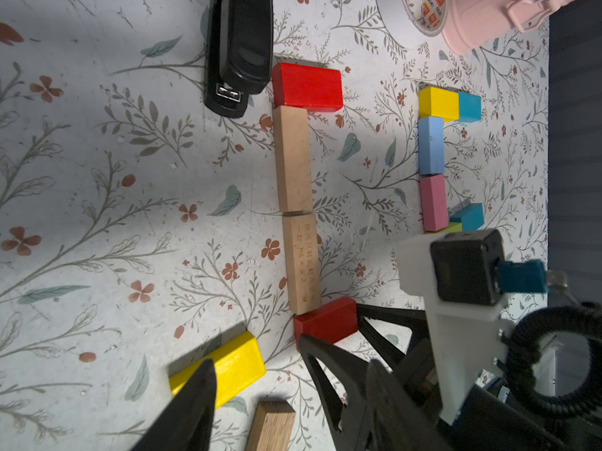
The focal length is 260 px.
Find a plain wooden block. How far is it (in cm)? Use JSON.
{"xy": [293, 158], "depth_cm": 20.1}
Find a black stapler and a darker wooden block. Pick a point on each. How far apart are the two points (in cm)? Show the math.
Black stapler: at (238, 52), depth ≈ 14.3 cm
Darker wooden block: at (269, 428), depth ≈ 19.9 cm
Difference in the image plane ≈ 23.4 cm
Depth difference = 19.9 - 14.3 = 5.6 cm
Distance = √(difference in the image plane² + depth difference²) = √(23.4² + 5.6²) = 24.1 cm
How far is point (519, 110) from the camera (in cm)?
45.1
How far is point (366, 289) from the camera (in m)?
0.269
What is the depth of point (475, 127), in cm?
37.5
